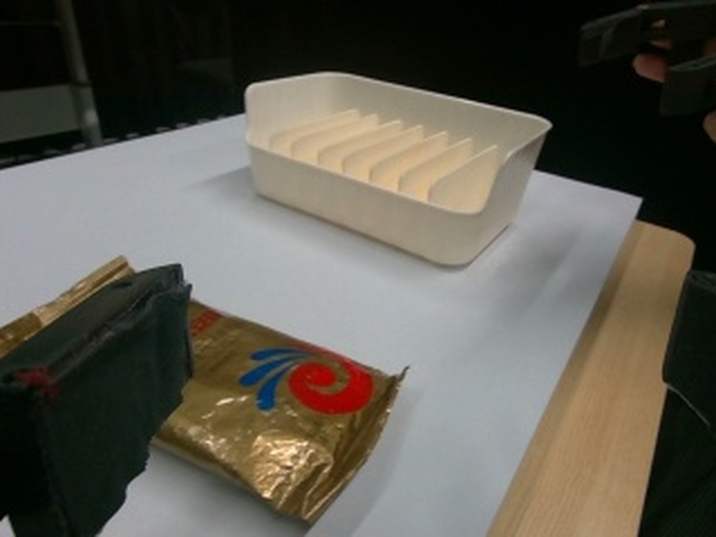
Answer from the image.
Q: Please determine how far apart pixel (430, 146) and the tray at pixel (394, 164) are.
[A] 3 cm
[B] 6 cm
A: [B]
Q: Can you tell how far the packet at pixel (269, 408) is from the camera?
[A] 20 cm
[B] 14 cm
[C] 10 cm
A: [A]
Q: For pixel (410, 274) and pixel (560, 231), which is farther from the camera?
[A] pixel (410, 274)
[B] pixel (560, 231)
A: [B]
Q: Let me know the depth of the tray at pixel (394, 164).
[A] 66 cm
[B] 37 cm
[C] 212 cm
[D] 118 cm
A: [B]
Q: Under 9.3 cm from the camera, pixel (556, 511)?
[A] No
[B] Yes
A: [A]
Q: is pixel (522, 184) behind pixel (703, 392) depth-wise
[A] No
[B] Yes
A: [B]
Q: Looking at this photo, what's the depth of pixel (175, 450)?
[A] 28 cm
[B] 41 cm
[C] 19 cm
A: [C]
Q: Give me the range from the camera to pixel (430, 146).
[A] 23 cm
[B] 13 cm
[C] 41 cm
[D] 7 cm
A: [C]
